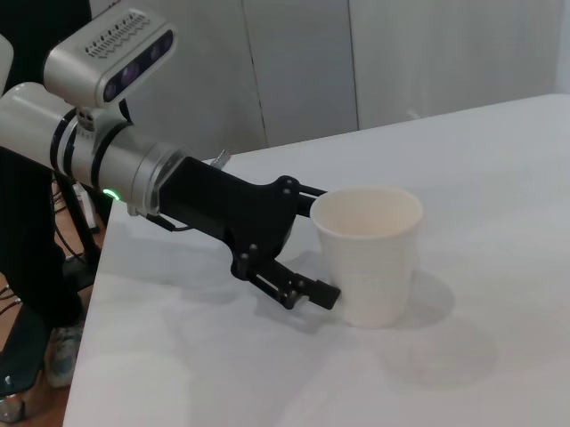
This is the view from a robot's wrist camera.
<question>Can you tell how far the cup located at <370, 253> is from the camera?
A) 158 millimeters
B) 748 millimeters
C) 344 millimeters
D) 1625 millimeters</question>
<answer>C</answer>
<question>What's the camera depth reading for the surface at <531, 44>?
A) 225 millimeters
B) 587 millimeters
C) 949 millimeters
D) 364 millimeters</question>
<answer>C</answer>
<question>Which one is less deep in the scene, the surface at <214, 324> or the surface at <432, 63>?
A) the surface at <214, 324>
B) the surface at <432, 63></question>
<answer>A</answer>
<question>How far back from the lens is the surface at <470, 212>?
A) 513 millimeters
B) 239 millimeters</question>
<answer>A</answer>
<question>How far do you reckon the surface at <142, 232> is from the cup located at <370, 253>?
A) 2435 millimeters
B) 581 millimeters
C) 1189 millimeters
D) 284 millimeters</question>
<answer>D</answer>
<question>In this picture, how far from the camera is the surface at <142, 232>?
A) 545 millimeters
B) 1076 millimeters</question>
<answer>A</answer>
